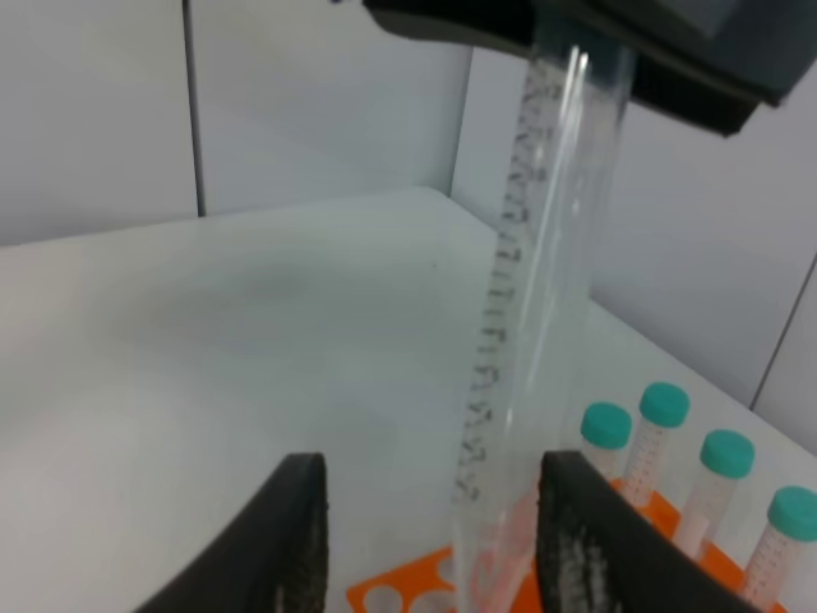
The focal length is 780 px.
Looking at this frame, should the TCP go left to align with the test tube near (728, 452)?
No.

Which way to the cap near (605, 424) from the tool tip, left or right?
Right.

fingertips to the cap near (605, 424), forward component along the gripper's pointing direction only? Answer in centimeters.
19.6 centimeters.

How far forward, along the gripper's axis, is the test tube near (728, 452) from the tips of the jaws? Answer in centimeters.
18.2 centimeters.

